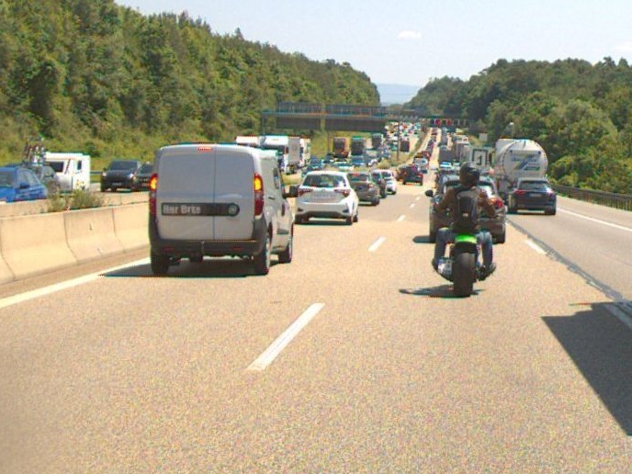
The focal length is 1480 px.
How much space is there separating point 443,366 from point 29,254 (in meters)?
11.3

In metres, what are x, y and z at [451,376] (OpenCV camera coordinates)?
(1.05, 1.02, 11.46)

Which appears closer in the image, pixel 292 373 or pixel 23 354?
pixel 292 373

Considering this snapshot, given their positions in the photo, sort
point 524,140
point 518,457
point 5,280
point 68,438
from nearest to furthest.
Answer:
point 518,457
point 68,438
point 5,280
point 524,140

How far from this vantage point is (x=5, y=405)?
33.4 ft

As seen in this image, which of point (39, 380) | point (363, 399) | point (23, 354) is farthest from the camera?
point (23, 354)

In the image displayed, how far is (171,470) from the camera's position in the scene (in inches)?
311

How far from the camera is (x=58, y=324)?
15444 millimetres

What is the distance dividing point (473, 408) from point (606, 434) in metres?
1.24

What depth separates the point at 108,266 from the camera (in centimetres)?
2500

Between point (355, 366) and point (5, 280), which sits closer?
point (355, 366)

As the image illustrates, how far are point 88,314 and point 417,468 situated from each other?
941 centimetres

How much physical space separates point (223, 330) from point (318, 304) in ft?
9.64

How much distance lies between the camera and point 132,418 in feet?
31.2

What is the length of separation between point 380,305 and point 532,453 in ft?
30.9

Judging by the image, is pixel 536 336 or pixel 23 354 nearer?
pixel 23 354

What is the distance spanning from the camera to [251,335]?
1436cm

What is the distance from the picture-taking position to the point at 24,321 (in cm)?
1592

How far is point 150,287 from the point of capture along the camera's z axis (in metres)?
20.5

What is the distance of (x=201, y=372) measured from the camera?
11.7m

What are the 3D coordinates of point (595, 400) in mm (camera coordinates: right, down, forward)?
(1947, 1094, 10247)

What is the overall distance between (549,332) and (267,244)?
8.38m

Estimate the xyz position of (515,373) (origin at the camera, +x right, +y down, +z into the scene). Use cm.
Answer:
(158, 103, 1169)
